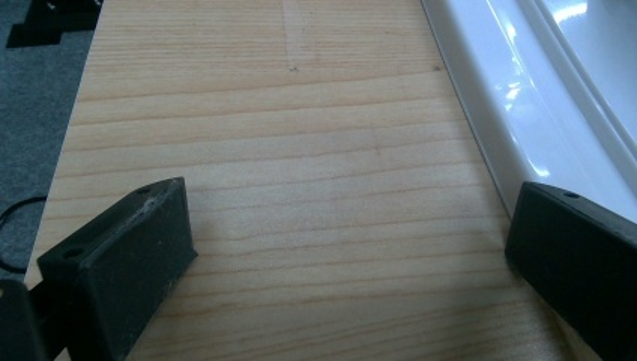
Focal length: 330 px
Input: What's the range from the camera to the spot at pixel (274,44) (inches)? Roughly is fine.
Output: The depth is 5 inches.
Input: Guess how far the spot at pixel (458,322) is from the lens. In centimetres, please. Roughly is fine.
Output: Roughly 9 centimetres.
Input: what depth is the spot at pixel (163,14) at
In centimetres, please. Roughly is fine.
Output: The camera is 14 centimetres from the spot at pixel (163,14).
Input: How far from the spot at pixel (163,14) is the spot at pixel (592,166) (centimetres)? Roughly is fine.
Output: approx 18 centimetres
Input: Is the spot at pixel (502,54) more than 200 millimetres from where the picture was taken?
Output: no
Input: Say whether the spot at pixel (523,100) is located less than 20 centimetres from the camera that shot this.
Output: yes
